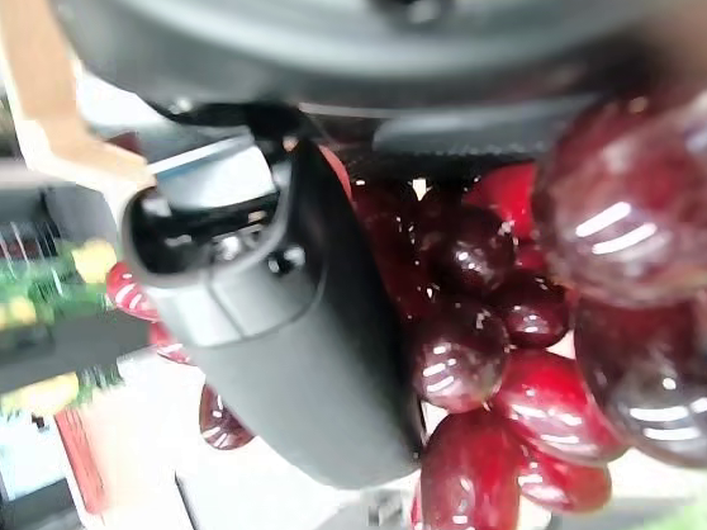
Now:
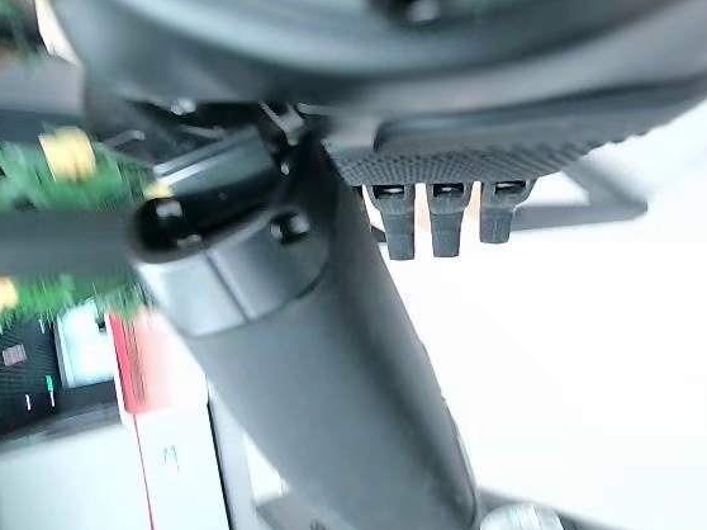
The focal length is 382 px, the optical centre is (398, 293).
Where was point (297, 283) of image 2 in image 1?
moved
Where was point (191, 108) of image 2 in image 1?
on the gripper
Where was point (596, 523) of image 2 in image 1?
hidden
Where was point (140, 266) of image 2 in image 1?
on the gripper
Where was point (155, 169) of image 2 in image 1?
on the gripper
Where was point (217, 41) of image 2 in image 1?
on the gripper
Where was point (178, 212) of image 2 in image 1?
on the gripper
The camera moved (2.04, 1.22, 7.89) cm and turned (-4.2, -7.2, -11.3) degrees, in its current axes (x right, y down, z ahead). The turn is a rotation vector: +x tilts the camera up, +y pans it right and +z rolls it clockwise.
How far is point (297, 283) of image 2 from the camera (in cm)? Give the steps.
In image 1: it moved, so can't triangulate
Depth ≈ 5.0 cm
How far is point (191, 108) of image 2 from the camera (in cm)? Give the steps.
In image 1: it moves with the camera, so can't triangulate
Depth ≈ 4.8 cm
